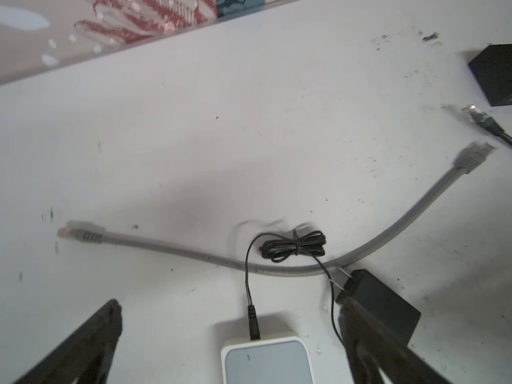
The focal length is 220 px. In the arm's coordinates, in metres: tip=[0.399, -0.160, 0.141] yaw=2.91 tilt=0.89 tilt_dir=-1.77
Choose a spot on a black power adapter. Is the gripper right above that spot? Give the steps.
Black power adapter: at (392, 311)
Going straight down, the gripper lands at: (232, 299)
Offset right in the picture ≈ 0.128 m
Offset up in the picture ≈ -0.009 m
Picture right, in the arm's axes = (cos(yaw), sin(yaw)) = (cos(2.91), sin(2.91)) = (-0.973, 0.230)
Picture up, in the arm's axes = (-sin(yaw), cos(yaw)) = (-0.230, -0.973)
Move = offset right × picture right + offset up × picture up = 0.128 × (-0.973, 0.230) + (-0.009) × (-0.230, -0.973) = (-0.122, 0.038) m
Goal = tip + move = (0.399, -0.160) + (-0.122, 0.038) = (0.277, -0.122) m
Distance to move = √((-0.122)² + 0.038²) = 0.128 m
Lined up (within 0.02 m)? 0.128 ≥ 0.02, so no
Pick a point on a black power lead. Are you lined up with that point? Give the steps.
Black power lead: at (277, 250)
Going straight down, the gripper lands at: (232, 299)
Offset right in the picture ≈ 0.043 m
Offset up in the picture ≈ 0.039 m
Picture right, in the arm's axes = (cos(yaw), sin(yaw)) = (cos(2.91), sin(2.91)) = (-0.973, 0.230)
Picture up, in the arm's axes = (-sin(yaw), cos(yaw)) = (-0.230, -0.973)
Move = offset right × picture right + offset up × picture up = 0.043 × (-0.973, 0.230) + 0.039 × (-0.230, -0.973) = (-0.051, -0.028) m
Goal = tip + move = (0.399, -0.160) + (-0.051, -0.028) = (0.348, -0.188) m
Distance to move = √((-0.051)² + (-0.028)²) = 0.058 m
Lined up (within 0.02 m)? 0.058 ≥ 0.02, so no
